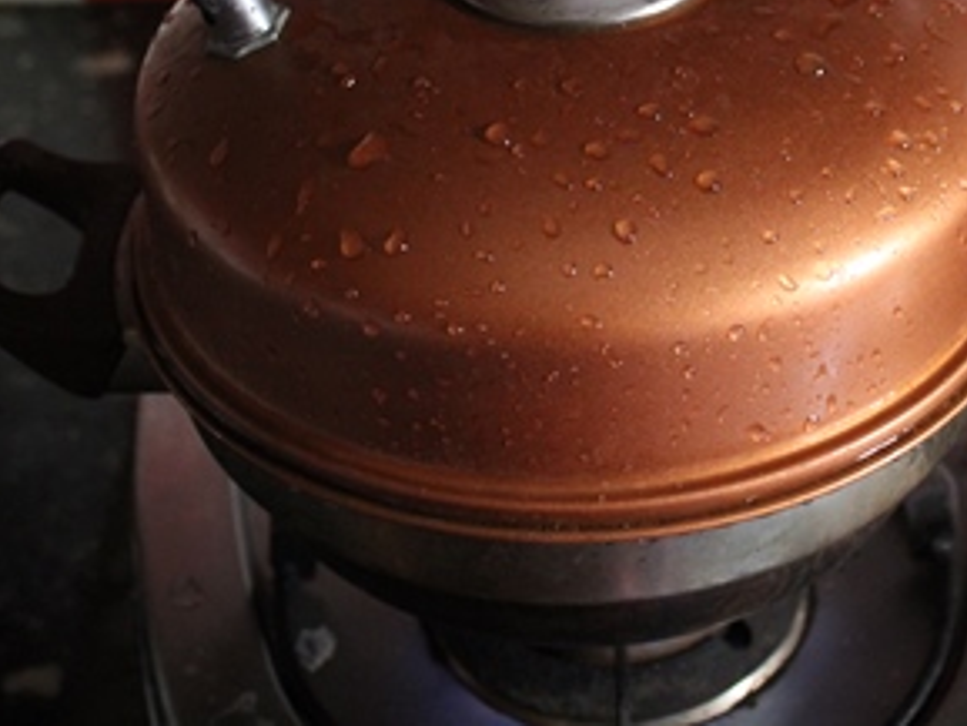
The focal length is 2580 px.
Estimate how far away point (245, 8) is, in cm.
69.8
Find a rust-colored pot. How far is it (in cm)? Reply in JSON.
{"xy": [580, 222], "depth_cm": 64.8}
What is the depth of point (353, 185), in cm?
66.1
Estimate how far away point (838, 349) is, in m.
0.663
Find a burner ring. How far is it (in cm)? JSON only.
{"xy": [630, 670], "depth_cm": 81.2}
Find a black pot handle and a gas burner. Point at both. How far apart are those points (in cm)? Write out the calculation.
Black pot handle: at (88, 289), depth ≈ 77.1 cm
Gas burner: at (440, 674), depth ≈ 82.3 cm
Offset in the image plane ≈ 16.1 cm
Depth offset = 82.3 - 77.1 = 5.2 cm
Total distance = sqrt(offset in the image plane^2 + depth offset^2) = sqrt(16.1^2 + 5.2^2) = 16.9 cm
